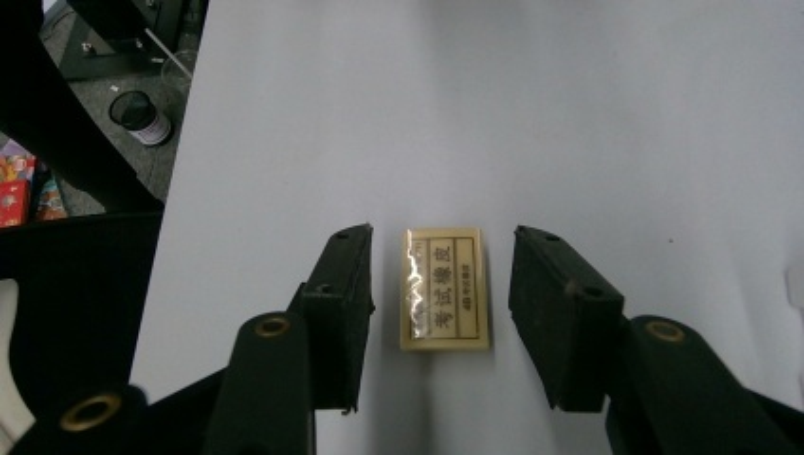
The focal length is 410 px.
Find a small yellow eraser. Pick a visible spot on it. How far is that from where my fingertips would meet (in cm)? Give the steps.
Where the fingertips would meet: pixel (434, 251), depth ≈ 11.2 cm
Small yellow eraser: pixel (444, 308), depth ≈ 10.8 cm
Forward = object depth − fingertip depth = 10.8 − 11.2 = -0.4 cm
Right of the fingertips ≈ 0.3 cm
Down from the fingertips ≈ 1.5 cm
Total distance = √(forward² + right² + down²) = √((-0.4)² + 0.3² + 1.5²) = 1.6 cm
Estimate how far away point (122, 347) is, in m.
0.26
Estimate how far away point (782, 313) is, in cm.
11.2
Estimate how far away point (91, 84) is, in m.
1.08
